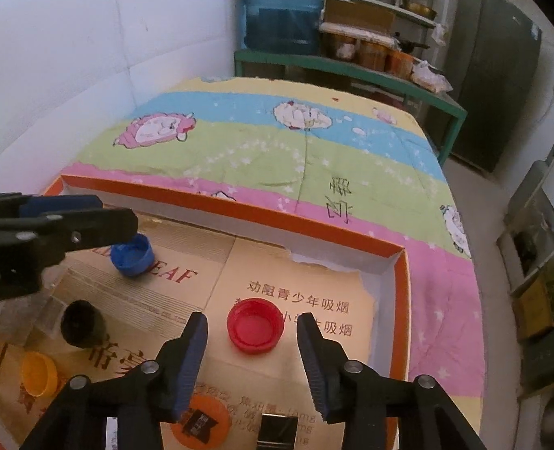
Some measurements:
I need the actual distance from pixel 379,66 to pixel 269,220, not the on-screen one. A string stretched from pixel 379,66 to pixel 269,220 would measure 33.3 in.
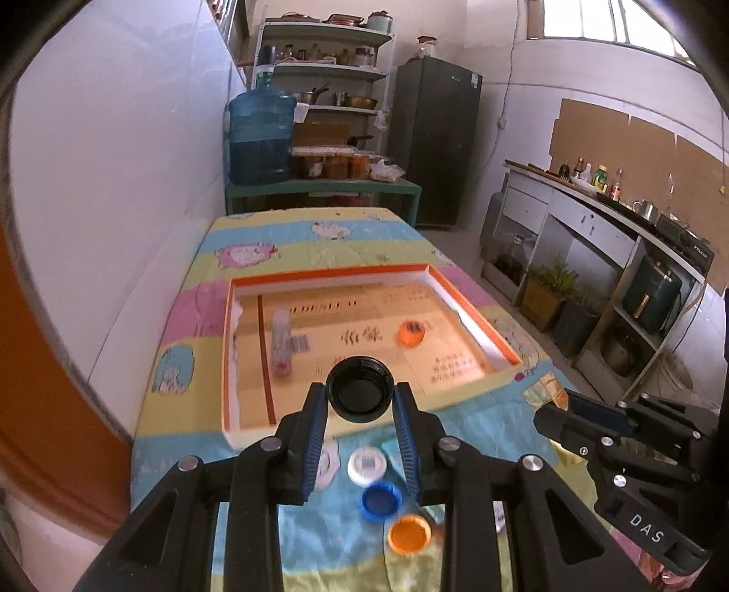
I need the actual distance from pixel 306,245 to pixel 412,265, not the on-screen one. A string stretched from pixel 306,245 to pixel 412,265 would measure 8.5 in.
